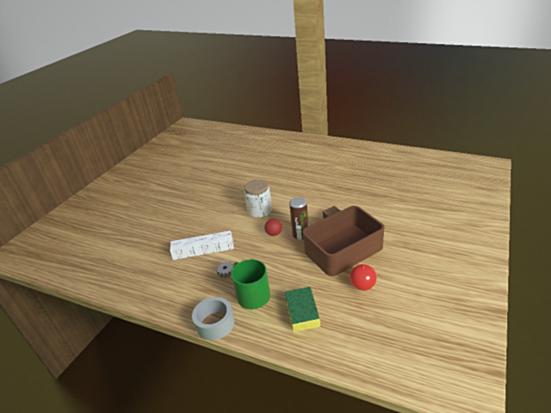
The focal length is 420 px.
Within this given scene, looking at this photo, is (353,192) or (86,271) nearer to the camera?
(86,271)

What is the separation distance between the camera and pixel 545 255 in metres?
1.983

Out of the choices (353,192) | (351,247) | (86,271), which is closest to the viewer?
(351,247)

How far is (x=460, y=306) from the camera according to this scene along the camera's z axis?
104.8 cm

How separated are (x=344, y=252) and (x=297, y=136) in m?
0.868

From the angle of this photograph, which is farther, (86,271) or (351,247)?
(86,271)

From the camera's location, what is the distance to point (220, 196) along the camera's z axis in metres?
1.565

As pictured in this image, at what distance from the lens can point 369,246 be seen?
47.36 inches

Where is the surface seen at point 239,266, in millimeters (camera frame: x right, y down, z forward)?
(-94, 160, 1135)

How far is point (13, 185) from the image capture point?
1456mm

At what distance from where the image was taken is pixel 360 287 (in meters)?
1.098

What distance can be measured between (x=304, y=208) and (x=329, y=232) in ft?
0.399

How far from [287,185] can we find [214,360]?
782mm

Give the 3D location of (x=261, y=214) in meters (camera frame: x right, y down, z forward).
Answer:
(-0.047, 0.028, 1.425)

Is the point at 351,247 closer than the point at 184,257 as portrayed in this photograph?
Yes

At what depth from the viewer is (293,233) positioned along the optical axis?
132.3 centimetres

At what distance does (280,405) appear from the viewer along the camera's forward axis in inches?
60.99

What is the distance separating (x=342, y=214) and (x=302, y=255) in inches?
6.95

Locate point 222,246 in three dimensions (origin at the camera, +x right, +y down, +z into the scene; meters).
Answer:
(-0.162, 0.123, 1.312)

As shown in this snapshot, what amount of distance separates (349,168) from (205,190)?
0.563m

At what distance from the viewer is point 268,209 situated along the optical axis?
4.686 feet

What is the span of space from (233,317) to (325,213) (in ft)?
1.556

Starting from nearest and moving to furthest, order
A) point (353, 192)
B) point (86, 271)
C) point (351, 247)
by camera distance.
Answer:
point (351, 247)
point (86, 271)
point (353, 192)
